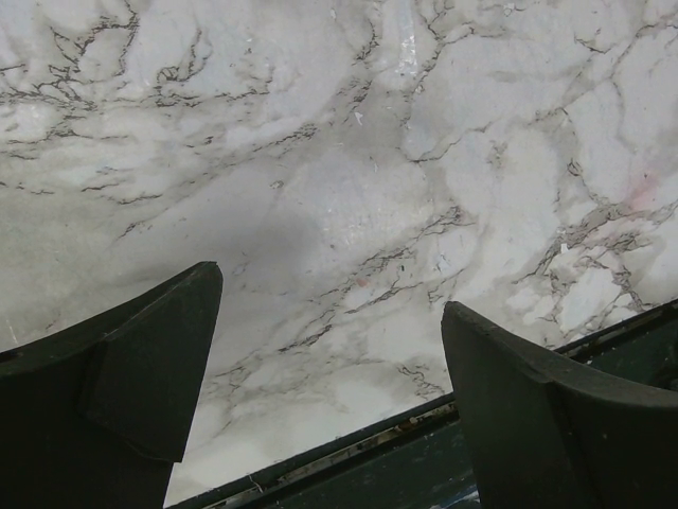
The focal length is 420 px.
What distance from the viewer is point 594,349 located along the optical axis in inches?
12.06

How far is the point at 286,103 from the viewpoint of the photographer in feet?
0.616

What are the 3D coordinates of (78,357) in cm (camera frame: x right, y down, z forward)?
(-5.1, 1.9, 8.0)

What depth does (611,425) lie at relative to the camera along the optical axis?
58 mm

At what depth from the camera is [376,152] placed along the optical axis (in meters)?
0.209

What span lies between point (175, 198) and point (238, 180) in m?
0.029

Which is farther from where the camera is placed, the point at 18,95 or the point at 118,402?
the point at 18,95

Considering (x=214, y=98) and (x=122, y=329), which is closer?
(x=122, y=329)

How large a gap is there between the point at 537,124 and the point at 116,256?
23.3 centimetres

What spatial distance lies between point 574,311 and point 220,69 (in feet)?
0.883

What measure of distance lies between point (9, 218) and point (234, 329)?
10.2cm

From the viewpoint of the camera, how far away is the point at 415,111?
21.1cm

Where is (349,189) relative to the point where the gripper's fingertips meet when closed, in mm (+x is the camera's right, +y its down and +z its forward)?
(10, -54, 59)

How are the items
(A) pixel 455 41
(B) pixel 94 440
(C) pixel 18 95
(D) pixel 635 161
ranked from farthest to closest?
(D) pixel 635 161
(A) pixel 455 41
(C) pixel 18 95
(B) pixel 94 440

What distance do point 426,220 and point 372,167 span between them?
4.4cm

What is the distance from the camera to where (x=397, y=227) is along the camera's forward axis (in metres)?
0.223

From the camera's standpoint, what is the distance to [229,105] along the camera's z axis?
17.9 centimetres

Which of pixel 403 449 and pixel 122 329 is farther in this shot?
pixel 403 449

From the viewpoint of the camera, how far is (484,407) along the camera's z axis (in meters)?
0.106

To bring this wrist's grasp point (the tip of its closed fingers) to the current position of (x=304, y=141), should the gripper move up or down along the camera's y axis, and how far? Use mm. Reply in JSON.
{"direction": "up", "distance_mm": 74}

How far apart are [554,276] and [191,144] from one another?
0.770 feet

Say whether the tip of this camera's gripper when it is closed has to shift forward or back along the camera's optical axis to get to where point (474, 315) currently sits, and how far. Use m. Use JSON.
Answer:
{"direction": "back", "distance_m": 0.024}

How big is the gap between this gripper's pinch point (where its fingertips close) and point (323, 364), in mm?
86

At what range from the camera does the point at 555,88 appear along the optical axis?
23.9 centimetres

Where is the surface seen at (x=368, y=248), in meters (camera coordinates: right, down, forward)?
(0.014, -0.006, 0.220)

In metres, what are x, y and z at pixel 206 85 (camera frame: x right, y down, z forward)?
(-0.057, -0.074, 0.175)

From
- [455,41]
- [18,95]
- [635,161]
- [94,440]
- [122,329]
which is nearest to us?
[94,440]
